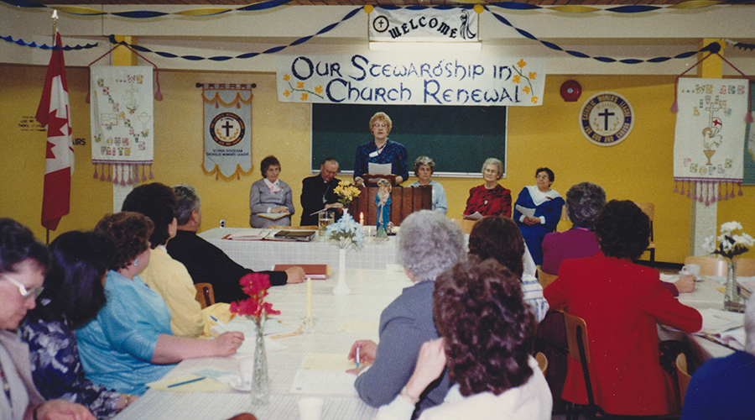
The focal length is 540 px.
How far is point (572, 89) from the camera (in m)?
7.117
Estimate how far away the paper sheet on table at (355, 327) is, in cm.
235.4
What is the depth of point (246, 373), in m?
1.721
